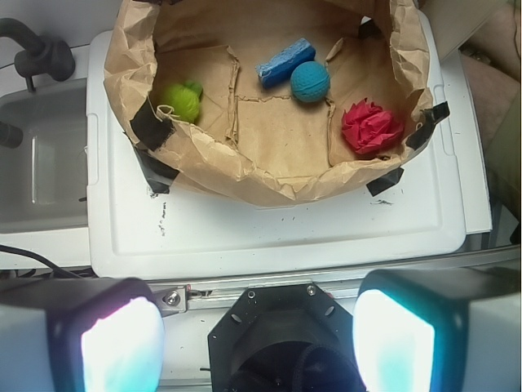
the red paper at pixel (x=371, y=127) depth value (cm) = 25.5
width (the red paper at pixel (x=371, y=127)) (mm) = 55
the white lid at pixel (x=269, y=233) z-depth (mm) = 289
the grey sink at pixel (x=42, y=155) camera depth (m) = 0.325
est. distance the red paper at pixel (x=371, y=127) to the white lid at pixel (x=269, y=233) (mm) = 146
